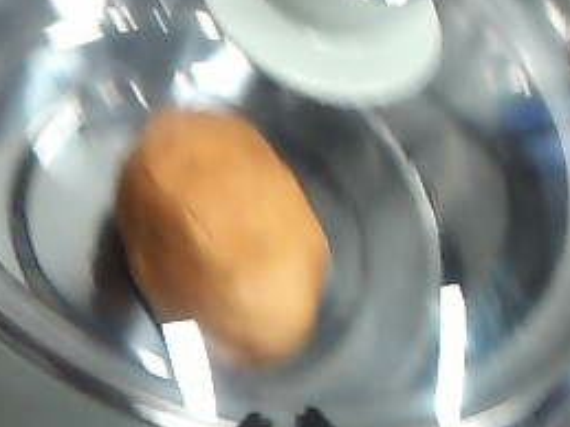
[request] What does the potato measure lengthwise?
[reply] I'd say 0.086 m.
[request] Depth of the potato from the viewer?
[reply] 0.302 m from the camera.
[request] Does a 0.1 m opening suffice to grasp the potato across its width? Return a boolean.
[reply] True
